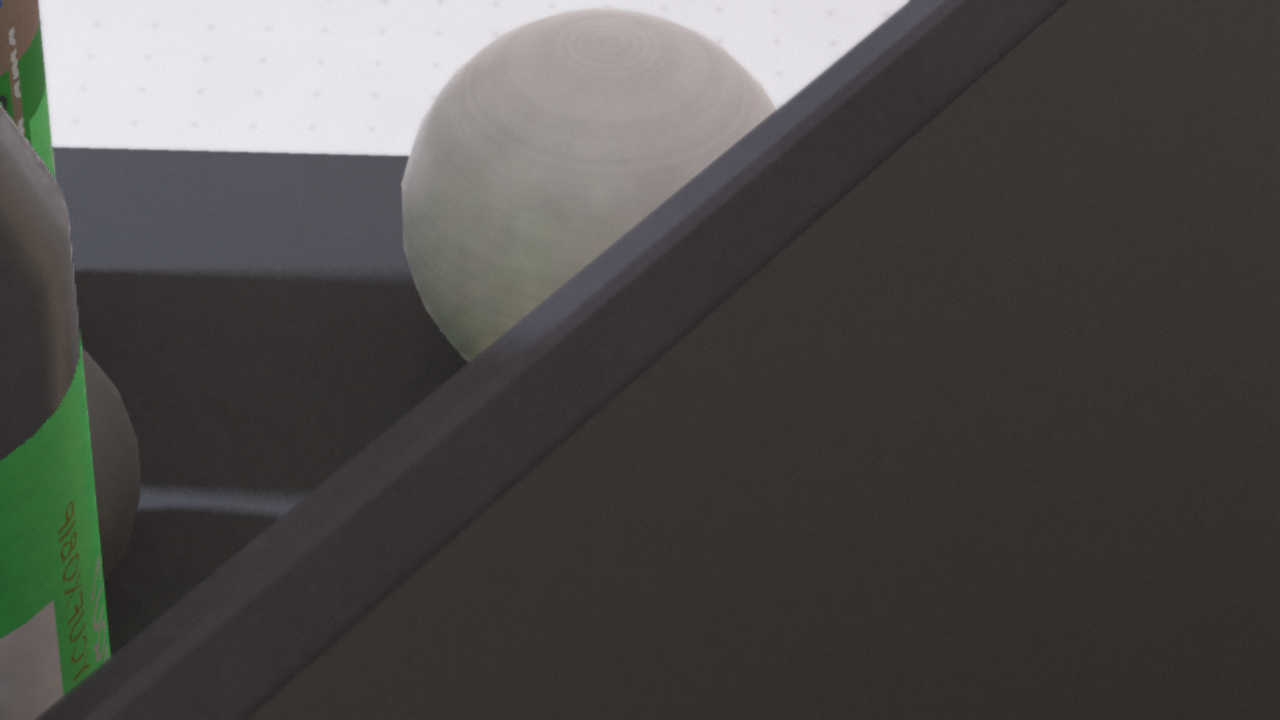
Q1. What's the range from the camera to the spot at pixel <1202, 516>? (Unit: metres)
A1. 0.384

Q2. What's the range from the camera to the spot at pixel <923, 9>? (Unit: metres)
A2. 0.354

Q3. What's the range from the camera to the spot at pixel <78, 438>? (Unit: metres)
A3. 0.426

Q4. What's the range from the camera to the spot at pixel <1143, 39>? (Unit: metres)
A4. 0.379

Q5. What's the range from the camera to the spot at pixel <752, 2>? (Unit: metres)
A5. 1.898

